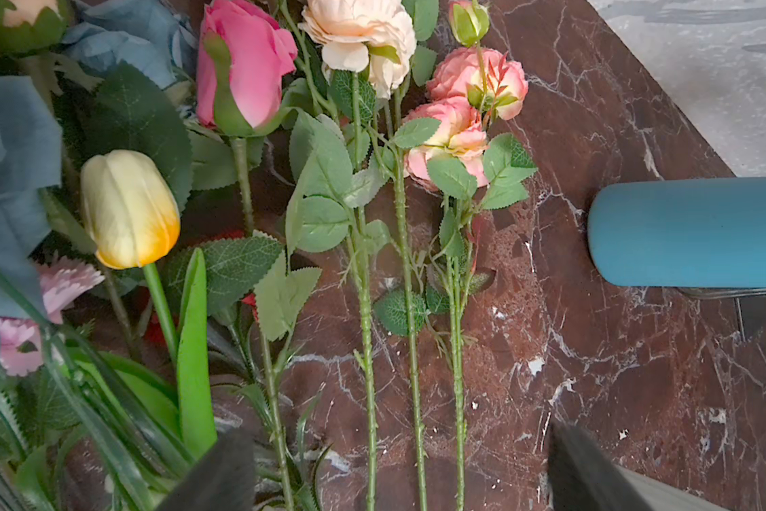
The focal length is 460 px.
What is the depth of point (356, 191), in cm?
28.7
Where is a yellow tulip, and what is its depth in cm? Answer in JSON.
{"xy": [131, 213], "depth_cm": 17.4}
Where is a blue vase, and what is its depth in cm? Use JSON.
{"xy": [711, 233], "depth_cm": 37.5}
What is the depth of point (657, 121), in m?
0.579
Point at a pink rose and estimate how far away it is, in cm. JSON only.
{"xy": [263, 46], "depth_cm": 20.6}
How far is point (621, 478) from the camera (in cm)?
7.5
